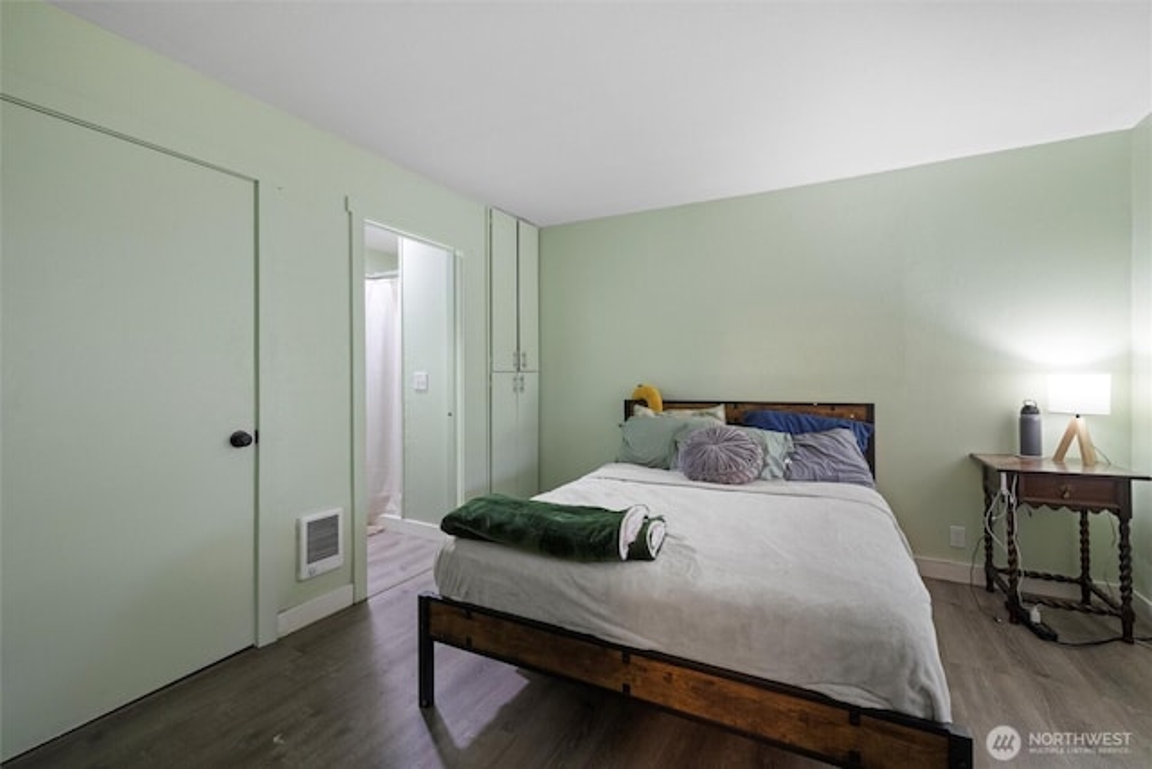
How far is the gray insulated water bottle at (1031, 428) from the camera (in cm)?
255.9
